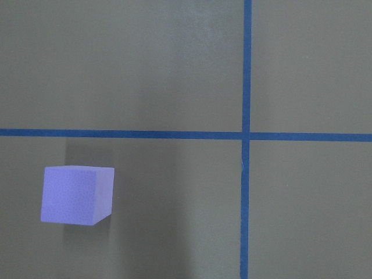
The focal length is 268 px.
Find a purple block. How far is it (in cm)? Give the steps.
Pixel: (76, 196)
Edge pixels: (42, 193), (112, 197)
Size in pixels = √((112 - 42)² + (197 - 193)²) = 70 px
Physical size ≈ 8.1 cm
Distance = focal length · physical size / size in pixels = 268 · 8.1 / 70 = 31.0 cm
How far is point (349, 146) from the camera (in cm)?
34.3
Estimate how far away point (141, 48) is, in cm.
36.2
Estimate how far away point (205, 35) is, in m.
0.36
